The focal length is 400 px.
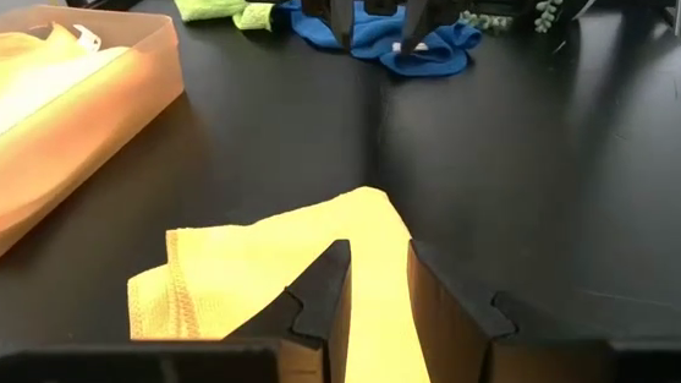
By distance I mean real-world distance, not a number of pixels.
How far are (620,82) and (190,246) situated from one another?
0.40 m

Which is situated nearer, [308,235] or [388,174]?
[308,235]

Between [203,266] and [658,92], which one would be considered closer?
[203,266]

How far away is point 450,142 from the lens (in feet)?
1.03

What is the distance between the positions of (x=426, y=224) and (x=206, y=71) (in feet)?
0.98

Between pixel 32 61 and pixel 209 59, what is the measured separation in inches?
6.41

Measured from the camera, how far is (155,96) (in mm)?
357

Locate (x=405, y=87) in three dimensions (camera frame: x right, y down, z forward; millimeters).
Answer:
(62, -99, 378)

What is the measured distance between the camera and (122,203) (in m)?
0.28

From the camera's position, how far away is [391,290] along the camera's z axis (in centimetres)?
21.8

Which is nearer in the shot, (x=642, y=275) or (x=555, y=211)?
(x=642, y=275)

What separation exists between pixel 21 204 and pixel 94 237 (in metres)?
0.05

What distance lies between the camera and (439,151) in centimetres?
30.7

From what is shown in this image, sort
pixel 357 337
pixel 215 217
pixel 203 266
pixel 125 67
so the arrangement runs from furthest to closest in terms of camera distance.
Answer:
pixel 125 67
pixel 215 217
pixel 203 266
pixel 357 337

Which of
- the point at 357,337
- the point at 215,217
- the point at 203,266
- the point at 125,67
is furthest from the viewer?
the point at 125,67

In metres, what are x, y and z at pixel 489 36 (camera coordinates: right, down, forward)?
(0.170, -0.177, 0.447)

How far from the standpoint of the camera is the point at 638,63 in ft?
1.28

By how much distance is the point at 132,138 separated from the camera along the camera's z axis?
34.0 cm

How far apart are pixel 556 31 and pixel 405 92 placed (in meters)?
0.22

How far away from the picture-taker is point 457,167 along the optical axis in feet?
0.96

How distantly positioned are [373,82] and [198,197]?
0.663 feet

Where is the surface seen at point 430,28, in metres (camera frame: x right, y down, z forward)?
(0.051, -0.091, 0.221)

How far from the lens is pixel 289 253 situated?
23.8 centimetres
